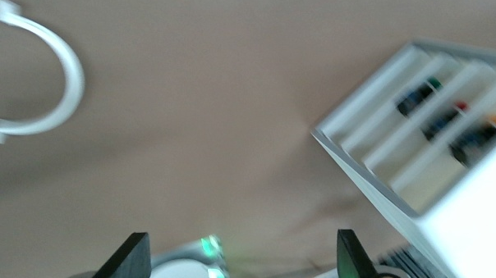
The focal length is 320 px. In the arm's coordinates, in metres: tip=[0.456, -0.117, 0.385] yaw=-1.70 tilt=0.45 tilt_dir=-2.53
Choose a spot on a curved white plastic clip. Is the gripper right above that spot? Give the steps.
Curved white plastic clip: pixel (46, 122)
Going straight down, the gripper lands at: (181, 64)
Error right in the picture ~ -0.204 m
Error up in the picture ~ -0.065 m
Picture right, in the arm's axes = (cos(yaw), sin(yaw)) = (cos(-1.70), sin(-1.70)) = (-0.129, -0.992)
Picture up, in the arm's axes = (-sin(yaw), cos(yaw)) = (0.992, -0.129)
Move = error right * picture right + error up * picture up = -0.204 * (-0.129, -0.992) + (-0.065) * (0.992, -0.129) = (-0.038, 0.211) m
Target = tip + move = (0.456, -0.117) + (-0.038, 0.211) = (0.418, 0.094) m
Length of the move = sqrt((-0.038)**2 + 0.211**2) = 0.214 m
Lined up (within 0.02 m)? 0.214 >= 0.02, so no
